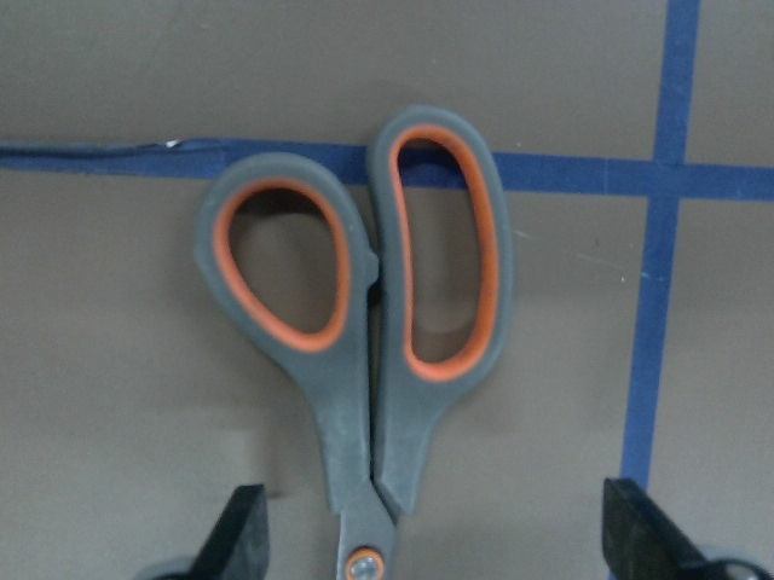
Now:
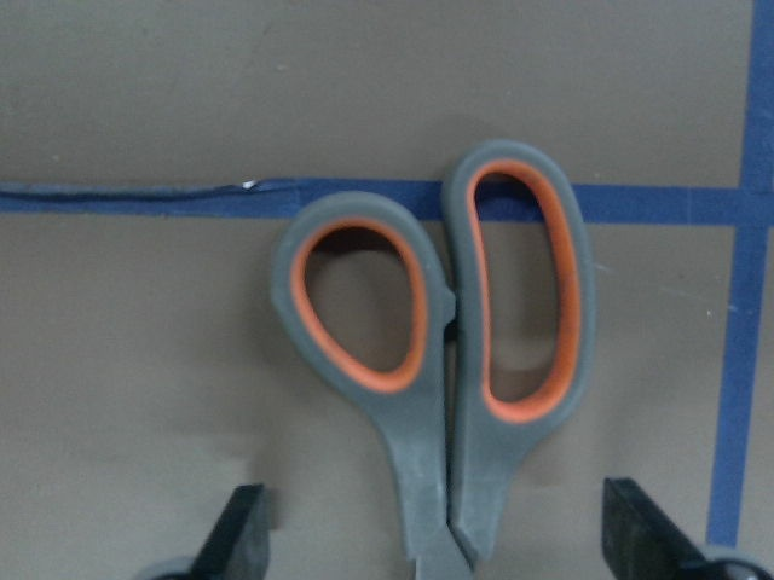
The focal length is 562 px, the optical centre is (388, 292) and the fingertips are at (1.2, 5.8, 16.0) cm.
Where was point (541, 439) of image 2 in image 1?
[460, 397]
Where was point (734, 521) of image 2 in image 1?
[644, 475]
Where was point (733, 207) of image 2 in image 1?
[647, 178]
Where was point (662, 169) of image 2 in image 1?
[580, 140]
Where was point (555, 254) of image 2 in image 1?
[476, 219]
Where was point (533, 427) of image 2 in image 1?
[453, 386]
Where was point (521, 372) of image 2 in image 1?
[444, 333]
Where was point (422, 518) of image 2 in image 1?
[346, 474]
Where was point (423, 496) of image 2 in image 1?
[346, 452]
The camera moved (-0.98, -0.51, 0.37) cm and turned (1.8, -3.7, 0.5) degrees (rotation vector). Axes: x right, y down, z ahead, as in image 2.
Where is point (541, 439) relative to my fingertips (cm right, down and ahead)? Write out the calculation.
Match in image 1: (460, 397)
Lens distortion: small
Without the rotation = (460, 397) rotated by (-1.8, 3.7, -0.5) degrees = (499, 416)
Parallax in x = 499 - 541 = -42 px
Pixels from centre = 499 - 388 = 111 px
Depth = (focal length · move right - pixels from centre · move ahead) / parallax = (562 · (-0.98) - 111 · 0.37) / (-42) = (-550.76 - 41.07) / (-42) = -591.83 / (-42) = 14.1 cm
Right of the camera = (x - centre x) · depth / focal length = (541 - 388) · 14.1 / 562 = 3.8 cm
Down from the camera = (y - centre y) · depth / focal length = (439 - 292) · 14.1 / 562 = 3.7 cm
From the fingertips = (right, down, depth) - fingertips = (3.8, 3.7, 14.1) - (1.2, 5.8, 16.0) = (2.6, -2.1, -1.9) cm
Between the fingers? no
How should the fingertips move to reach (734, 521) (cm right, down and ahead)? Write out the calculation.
Match in image 1: (644, 475)
Lens distortion: small
Without the rotation = (644, 475) rotated by (-1.8, 3.7, -0.5) degrees = (694, 499)
Parallax in x = 694 - 734 = -40 px
Pixels from centre = 694 - 388 = 306 px
Depth = (focal length · move right - pixels from centre · move ahead) / parallax = (562 · (-0.98) - 306 · 0.37) / (-40) = (-550.76 - 113.22) / (-40) = -663.98 / (-40) = 16.6 cm
Right of the camera = (x - centre x) · depth / focal length = (734 - 388) · 16.6 / 562 = 10.2 cm
Down from the camera = (y - centre y) · depth / focal length = (521 - 292) · 16.6 / 562 = 6.8 cm
From the fingertips = (right, down, depth) - fingertips = (10.2, 6.8, 16.6) - (1.2, 5.8, 16.0) = (9.0, 1.0, 0.6) cm
Between the fingers? no
